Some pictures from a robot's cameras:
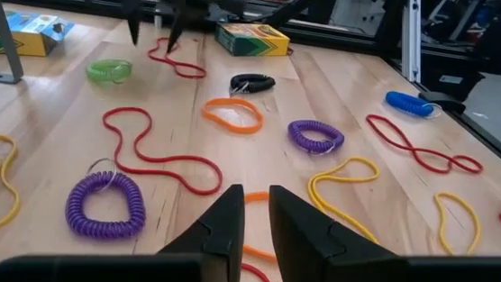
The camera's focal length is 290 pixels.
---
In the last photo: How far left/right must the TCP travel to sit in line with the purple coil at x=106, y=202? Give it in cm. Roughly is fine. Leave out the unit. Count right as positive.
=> -9
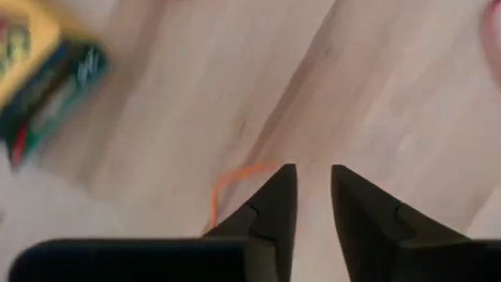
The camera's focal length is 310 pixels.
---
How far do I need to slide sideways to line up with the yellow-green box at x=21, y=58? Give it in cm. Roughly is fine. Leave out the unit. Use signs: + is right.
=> -12
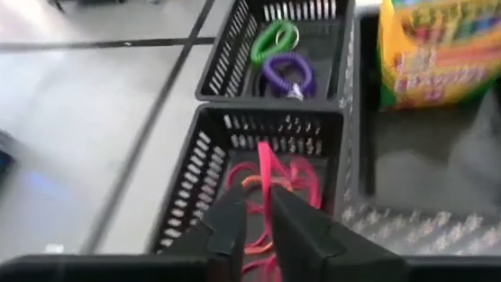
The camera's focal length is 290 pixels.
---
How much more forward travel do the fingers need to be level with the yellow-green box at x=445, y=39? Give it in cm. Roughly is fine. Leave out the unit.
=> 9
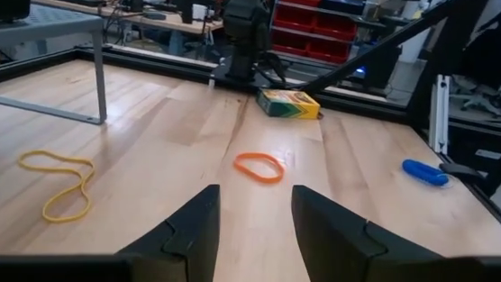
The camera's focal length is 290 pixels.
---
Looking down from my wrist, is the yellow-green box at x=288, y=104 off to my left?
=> no
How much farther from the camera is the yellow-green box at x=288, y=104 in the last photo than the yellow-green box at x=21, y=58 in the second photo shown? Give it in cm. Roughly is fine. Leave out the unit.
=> 39
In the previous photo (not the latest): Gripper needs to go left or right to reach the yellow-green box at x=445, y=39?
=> right
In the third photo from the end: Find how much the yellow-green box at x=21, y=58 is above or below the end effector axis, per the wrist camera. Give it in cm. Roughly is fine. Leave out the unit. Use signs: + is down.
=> -4
